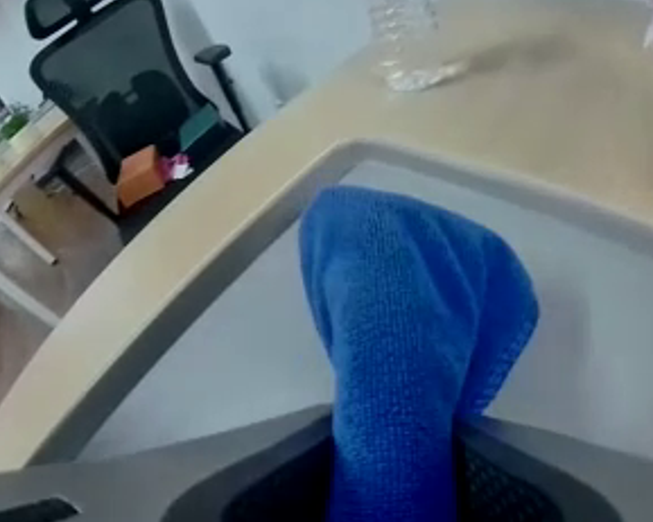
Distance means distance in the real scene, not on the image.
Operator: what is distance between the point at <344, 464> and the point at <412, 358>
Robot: The 3D distance between the point at <344, 464> and the point at <412, 358> comes to 3.2 cm.
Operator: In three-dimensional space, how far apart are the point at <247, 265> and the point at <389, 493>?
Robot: A string stretched from the point at <247, 265> to the point at <389, 493> would measure 16.8 cm.
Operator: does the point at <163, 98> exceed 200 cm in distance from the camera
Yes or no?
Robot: No
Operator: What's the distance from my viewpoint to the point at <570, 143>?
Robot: From where the picture was taken, the point at <570, 143> is about 19.2 cm away.
